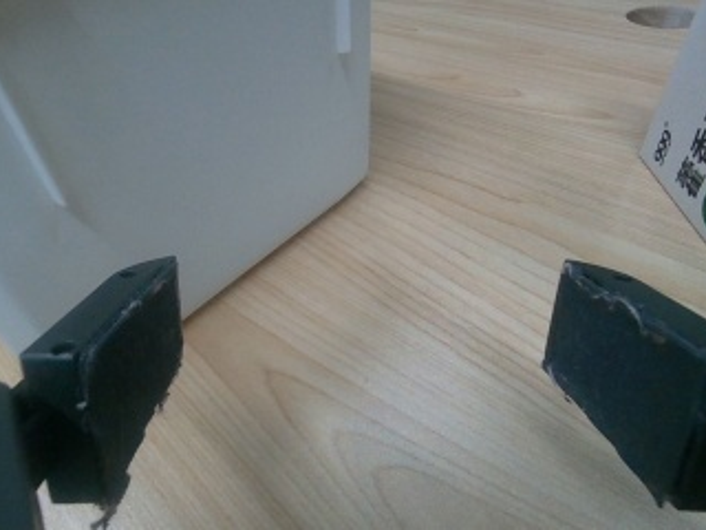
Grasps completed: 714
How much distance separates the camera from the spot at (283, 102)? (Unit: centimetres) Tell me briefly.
It's roughly 15.5 cm from the lens.

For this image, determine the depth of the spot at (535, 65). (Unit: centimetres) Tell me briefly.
Somewhere near 31.4 cm.

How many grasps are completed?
714 grasps.

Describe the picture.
Two worn, dark gripper fingers are open over a light wood-grain surface, with a large white object on the left and part of a printed white box on the right.

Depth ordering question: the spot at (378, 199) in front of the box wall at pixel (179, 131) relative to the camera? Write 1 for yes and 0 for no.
0

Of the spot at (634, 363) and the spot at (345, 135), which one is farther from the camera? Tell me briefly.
The more distant is the spot at (345, 135).

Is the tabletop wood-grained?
Yes, the surface has a light wood grain.

